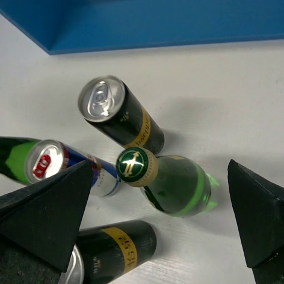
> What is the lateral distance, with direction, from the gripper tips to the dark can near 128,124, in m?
0.038 to the left
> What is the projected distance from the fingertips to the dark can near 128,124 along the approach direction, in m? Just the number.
0.092
